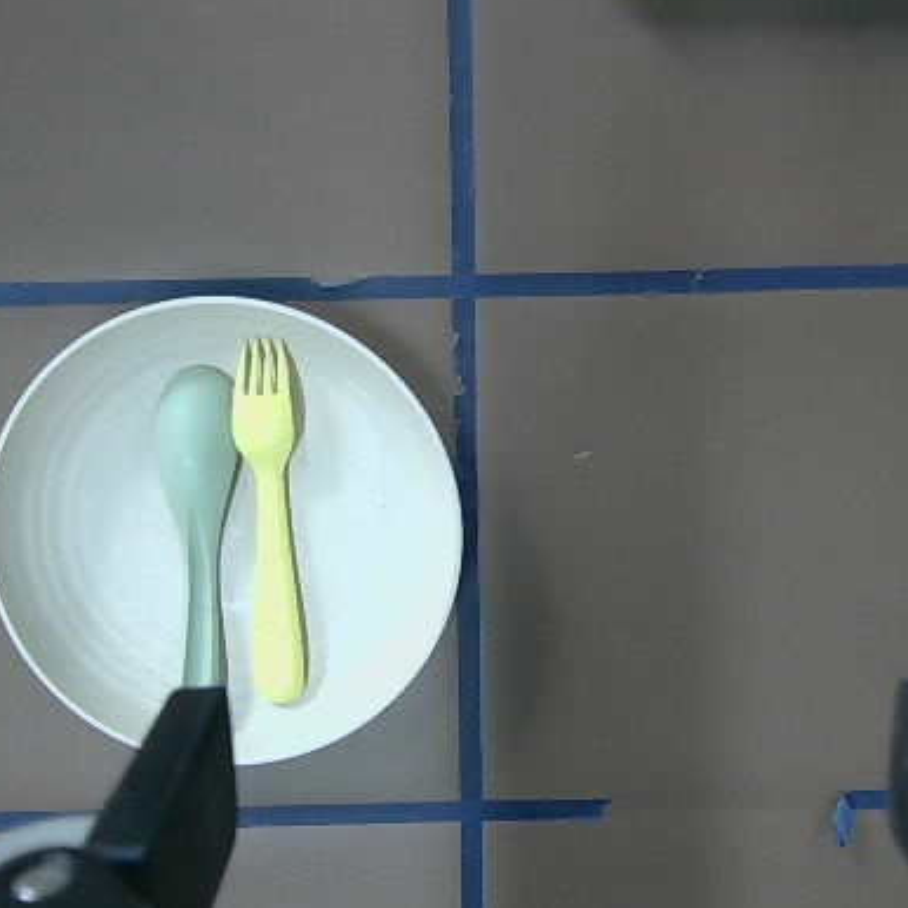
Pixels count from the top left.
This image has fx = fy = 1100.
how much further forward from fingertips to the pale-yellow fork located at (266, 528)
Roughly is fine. The pale-yellow fork located at (266, 528) is 299 millimetres ahead.
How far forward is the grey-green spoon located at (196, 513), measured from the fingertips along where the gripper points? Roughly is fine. Around 298 millimetres to go.
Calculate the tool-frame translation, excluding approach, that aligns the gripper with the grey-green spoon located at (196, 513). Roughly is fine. The in-plane displacement from the gripper axis to the grey-green spoon located at (196, 513) amounts to 138 millimetres left and 52 millimetres down.
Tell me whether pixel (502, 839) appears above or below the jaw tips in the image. In the image, pixel (502, 839) is below the jaw tips.
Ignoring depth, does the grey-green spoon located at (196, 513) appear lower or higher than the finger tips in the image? The grey-green spoon located at (196, 513) is higher in the image.
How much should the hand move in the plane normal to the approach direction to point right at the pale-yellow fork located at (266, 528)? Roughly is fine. The sideways and vertical offset from the gripper's axis to the pale-yellow fork located at (266, 528) is 109 millimetres left and 58 millimetres down.
